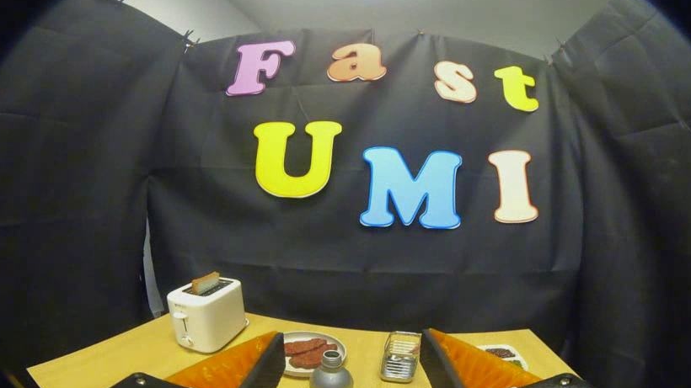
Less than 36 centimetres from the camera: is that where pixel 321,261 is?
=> No.
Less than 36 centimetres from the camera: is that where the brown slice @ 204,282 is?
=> No.
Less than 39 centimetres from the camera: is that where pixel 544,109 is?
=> No.
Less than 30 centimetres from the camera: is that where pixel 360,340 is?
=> No.
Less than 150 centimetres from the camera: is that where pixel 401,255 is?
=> Yes.
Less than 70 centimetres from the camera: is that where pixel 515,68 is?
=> No.
